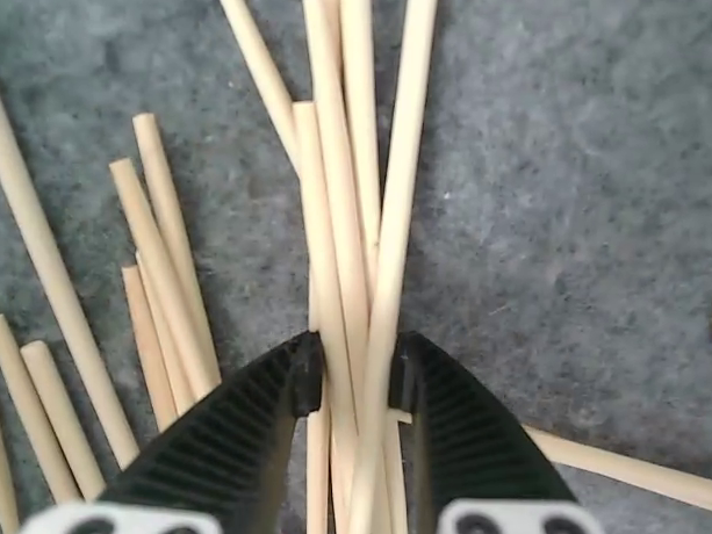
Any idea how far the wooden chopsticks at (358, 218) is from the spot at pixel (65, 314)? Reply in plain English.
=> Straight-line distance, the wooden chopsticks at (358, 218) to the spot at pixel (65, 314): 2.8 inches.
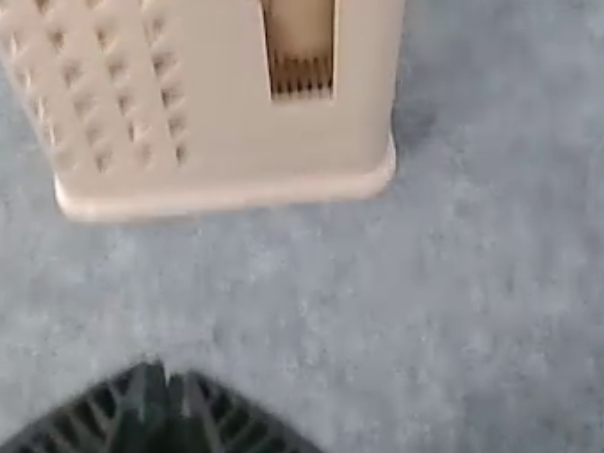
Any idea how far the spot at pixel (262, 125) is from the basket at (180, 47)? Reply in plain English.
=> Straight-line distance, the spot at pixel (262, 125) to the basket at (180, 47): 1.9 inches.
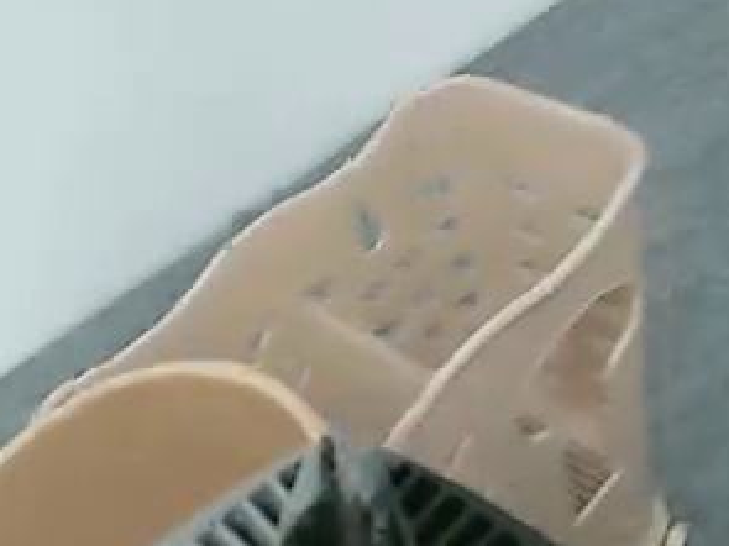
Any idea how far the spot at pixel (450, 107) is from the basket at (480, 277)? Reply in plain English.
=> Straight-line distance, the spot at pixel (450, 107) to the basket at (480, 277): 2.2 inches.
